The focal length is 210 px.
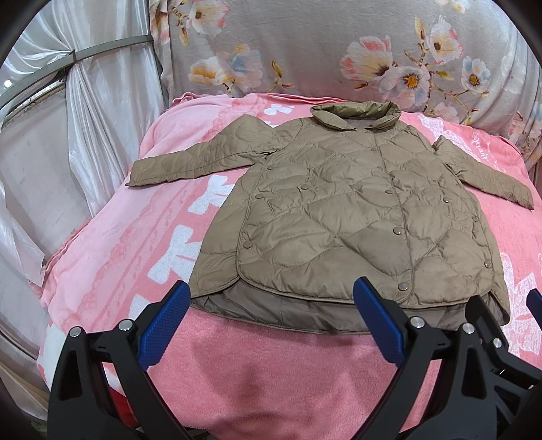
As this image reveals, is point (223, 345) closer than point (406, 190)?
Yes

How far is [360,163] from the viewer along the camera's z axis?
1.207 ft

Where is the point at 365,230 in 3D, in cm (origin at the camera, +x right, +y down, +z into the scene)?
(12.5, 1.5, 25.4)

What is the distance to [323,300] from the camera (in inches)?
7.93

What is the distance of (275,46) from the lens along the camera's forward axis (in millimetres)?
504

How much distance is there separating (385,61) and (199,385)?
864 mm

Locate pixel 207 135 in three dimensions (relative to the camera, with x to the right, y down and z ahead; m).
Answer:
(-0.189, -0.252, 0.572)

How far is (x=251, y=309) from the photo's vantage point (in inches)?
8.51

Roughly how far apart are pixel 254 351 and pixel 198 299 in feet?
0.30

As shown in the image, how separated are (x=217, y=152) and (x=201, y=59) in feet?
1.51

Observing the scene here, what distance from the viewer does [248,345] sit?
210mm

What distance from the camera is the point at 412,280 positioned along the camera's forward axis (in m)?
0.20

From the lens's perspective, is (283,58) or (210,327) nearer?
(210,327)

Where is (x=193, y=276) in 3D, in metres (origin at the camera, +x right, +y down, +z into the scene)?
(-0.100, 0.074, 0.253)

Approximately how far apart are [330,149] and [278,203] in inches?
8.17

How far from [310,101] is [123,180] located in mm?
693

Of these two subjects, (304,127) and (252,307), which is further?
(304,127)

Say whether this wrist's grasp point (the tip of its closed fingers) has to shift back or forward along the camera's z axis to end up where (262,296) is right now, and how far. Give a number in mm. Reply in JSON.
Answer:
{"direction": "forward", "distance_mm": 92}

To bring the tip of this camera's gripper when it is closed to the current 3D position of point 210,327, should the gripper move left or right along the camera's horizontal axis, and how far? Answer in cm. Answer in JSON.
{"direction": "left", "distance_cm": 7.4}

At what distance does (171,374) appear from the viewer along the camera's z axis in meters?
0.18

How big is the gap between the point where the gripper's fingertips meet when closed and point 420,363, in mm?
102

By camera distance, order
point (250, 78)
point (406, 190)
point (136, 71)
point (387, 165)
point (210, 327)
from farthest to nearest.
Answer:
point (250, 78), point (136, 71), point (387, 165), point (406, 190), point (210, 327)

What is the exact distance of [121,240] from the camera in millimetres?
349

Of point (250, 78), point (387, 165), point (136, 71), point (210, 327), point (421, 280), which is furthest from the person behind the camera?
point (250, 78)

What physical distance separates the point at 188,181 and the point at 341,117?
45.8 cm

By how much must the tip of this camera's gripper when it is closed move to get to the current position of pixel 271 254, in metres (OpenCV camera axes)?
(0.001, 0.009, 0.130)

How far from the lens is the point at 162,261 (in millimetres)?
306
